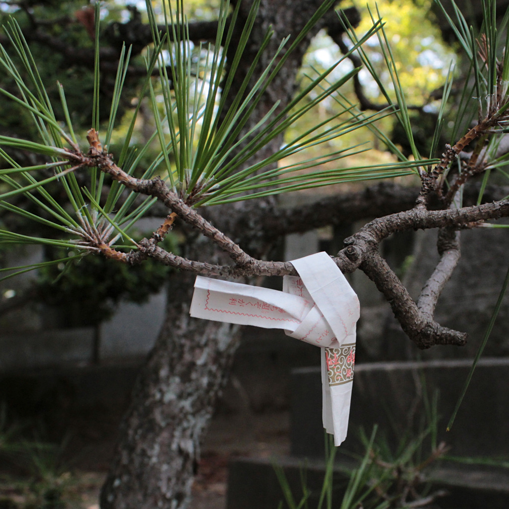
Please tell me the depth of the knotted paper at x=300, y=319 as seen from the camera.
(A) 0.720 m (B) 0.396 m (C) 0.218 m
(B) 0.396 m
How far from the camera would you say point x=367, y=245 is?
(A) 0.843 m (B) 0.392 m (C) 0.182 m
(B) 0.392 m
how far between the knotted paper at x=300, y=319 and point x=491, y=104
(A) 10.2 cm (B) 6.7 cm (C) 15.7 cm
(C) 15.7 cm
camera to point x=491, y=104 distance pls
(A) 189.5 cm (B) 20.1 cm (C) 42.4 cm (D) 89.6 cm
(C) 42.4 cm
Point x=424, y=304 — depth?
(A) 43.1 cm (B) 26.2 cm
(A) 43.1 cm
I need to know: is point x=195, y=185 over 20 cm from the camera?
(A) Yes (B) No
(A) Yes
